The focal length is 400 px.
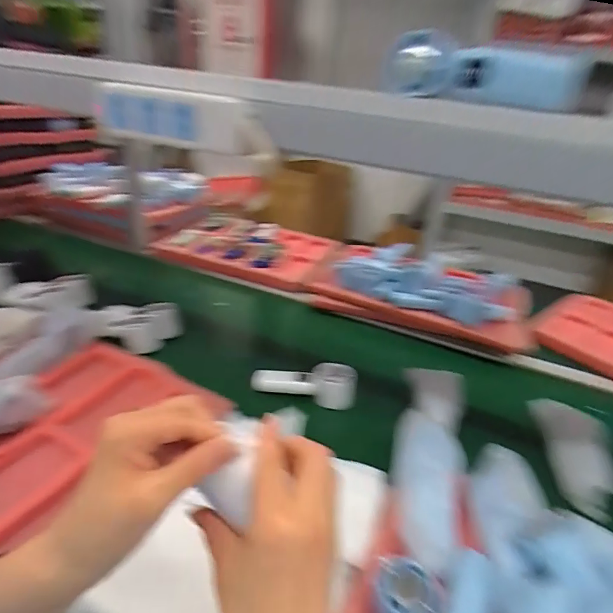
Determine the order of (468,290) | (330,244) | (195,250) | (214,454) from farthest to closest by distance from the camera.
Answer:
(330,244), (195,250), (468,290), (214,454)

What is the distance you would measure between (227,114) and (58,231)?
1.014 m

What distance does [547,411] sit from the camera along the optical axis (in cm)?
62.6

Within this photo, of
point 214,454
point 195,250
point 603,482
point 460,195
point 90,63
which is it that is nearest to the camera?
point 214,454

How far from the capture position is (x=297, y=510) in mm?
239

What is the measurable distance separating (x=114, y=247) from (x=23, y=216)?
0.290 m

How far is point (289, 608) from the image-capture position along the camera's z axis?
0.220 meters

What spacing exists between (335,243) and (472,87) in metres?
0.824

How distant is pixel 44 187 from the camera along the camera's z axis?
3.821 feet

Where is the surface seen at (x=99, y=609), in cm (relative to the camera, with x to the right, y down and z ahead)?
(-19.2, 28.2, 37.3)

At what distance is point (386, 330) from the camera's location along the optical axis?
88.5 centimetres

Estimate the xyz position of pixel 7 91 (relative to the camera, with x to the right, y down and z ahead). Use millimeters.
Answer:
(-395, -284, 531)

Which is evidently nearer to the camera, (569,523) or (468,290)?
(569,523)

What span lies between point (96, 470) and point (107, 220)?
105.4 centimetres

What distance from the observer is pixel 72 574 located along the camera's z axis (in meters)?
0.232

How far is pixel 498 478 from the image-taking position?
0.464 meters

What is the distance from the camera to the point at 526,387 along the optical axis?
2.541 feet

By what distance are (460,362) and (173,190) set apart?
0.925 meters

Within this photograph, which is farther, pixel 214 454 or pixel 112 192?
pixel 112 192

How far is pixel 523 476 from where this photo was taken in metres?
0.463

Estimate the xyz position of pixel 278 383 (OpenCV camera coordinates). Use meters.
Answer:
(-0.048, 0.130, 0.676)

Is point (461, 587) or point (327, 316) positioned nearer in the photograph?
point (461, 587)

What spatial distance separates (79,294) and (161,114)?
1.747ft
